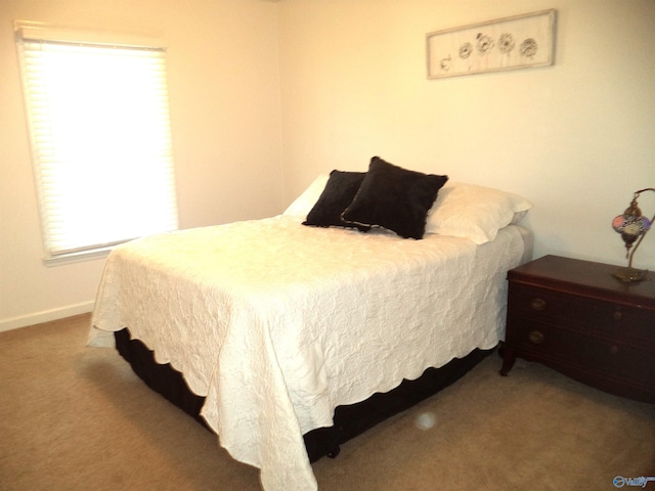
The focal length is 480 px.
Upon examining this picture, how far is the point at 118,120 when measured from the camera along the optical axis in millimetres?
3492

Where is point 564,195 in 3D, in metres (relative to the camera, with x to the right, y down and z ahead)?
(1.34, -0.28, 2.71)

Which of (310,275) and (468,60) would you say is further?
(468,60)

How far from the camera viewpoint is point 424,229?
2.56 metres

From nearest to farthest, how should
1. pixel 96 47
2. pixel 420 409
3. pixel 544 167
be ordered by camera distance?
pixel 420 409 < pixel 544 167 < pixel 96 47

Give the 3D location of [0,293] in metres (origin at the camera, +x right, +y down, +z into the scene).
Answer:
(-2.18, 0.32, 3.19)

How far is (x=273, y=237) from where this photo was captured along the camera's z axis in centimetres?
264

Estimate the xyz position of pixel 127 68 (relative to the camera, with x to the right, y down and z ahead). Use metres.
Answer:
(-1.46, -1.29, 3.48)

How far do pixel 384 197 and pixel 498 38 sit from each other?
1178 mm

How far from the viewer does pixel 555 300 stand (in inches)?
89.9

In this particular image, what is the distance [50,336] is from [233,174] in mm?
1904

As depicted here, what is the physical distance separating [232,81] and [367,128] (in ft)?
4.20

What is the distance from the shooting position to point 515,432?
6.81 feet

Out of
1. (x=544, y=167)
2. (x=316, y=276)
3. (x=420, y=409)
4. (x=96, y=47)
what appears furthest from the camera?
(x=96, y=47)

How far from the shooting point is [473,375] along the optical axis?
256 centimetres

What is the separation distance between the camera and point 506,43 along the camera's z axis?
2.78m

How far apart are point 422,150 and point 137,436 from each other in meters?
2.47

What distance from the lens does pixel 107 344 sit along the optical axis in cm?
278

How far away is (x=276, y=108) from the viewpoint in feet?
14.5

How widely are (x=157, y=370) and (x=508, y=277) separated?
71.7 inches

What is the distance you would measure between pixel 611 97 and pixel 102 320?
9.67ft

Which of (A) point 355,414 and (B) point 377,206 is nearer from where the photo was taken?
(A) point 355,414

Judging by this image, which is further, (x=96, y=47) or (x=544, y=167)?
(x=96, y=47)
